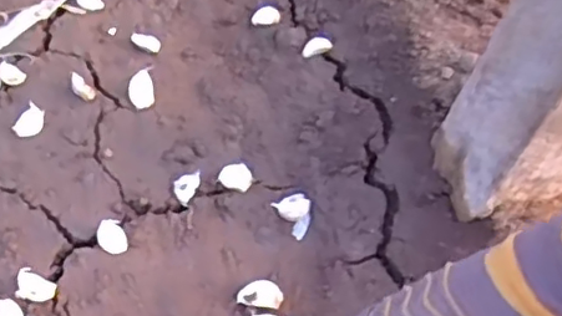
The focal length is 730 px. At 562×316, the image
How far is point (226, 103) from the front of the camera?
81.2cm

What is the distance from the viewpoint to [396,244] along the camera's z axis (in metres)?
0.719

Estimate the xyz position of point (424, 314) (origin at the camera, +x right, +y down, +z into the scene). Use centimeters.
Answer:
(7.8, 8.8, 42.2)

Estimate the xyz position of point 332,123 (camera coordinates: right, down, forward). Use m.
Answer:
(0.051, -0.035, 0.789)

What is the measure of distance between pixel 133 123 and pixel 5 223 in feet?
0.583

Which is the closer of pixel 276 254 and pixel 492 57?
pixel 492 57

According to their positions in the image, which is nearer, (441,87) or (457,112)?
(457,112)

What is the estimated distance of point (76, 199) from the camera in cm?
68.1

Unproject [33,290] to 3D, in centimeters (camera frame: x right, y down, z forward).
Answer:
(-21.9, 11.8, 61.2)

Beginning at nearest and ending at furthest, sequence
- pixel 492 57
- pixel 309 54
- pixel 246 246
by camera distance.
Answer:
pixel 492 57 → pixel 246 246 → pixel 309 54

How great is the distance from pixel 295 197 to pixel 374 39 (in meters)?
0.205

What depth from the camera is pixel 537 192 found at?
667 mm

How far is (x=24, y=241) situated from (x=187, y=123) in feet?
0.722

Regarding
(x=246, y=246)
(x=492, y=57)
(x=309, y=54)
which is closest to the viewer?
(x=492, y=57)

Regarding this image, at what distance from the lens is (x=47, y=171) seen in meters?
0.689

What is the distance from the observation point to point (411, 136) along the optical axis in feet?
2.482

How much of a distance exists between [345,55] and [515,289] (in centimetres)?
47.5

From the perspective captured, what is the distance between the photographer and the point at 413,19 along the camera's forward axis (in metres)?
0.829

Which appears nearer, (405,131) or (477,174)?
(477,174)

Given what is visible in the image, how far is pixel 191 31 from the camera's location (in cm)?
86.8

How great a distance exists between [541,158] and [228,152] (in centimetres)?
29.2

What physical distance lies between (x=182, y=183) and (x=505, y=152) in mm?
285

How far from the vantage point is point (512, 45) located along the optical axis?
607 millimetres
